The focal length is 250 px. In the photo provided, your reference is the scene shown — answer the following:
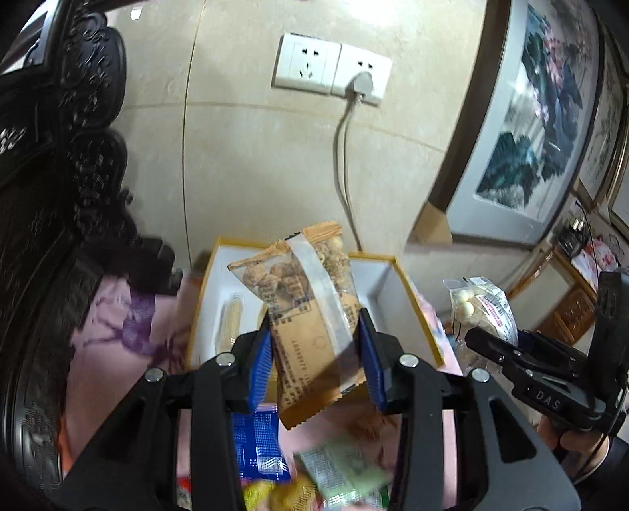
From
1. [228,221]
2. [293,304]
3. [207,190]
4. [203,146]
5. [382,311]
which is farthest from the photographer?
[382,311]

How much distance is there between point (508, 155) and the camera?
0.399m

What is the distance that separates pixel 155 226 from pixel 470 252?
0.813 meters

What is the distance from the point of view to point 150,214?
1.253 feet

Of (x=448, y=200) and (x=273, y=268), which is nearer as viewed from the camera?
(x=273, y=268)

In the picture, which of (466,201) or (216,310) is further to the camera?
(466,201)

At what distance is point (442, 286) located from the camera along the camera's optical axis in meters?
0.719

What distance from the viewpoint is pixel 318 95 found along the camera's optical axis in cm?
31.5

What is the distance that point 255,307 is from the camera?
0.438 metres

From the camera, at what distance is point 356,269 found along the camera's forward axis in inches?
17.90

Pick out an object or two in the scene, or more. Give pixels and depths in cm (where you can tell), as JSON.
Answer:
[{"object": "plugged cable", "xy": [344, 157]}, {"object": "pale wrapped snack", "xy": [230, 321], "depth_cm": 37.8}, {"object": "pink cloth", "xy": [116, 356], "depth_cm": 27.8}, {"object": "yellow-rimmed white box", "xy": [412, 293], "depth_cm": 38.0}]

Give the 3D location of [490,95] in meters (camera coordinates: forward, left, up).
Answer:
(0.294, -0.330, 0.298)

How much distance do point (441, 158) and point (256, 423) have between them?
1.816ft

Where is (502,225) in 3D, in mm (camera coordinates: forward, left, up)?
(544, -533, 84)

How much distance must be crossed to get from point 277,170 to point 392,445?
0.480 metres

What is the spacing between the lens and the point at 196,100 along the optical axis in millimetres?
281

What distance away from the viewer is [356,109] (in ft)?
1.100

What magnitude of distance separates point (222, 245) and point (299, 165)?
0.184 m
